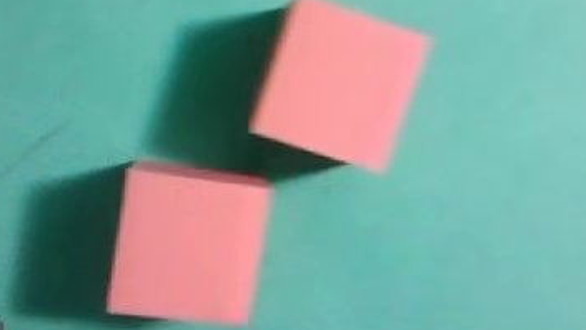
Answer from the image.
the tilted cube width, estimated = 3.0 cm.
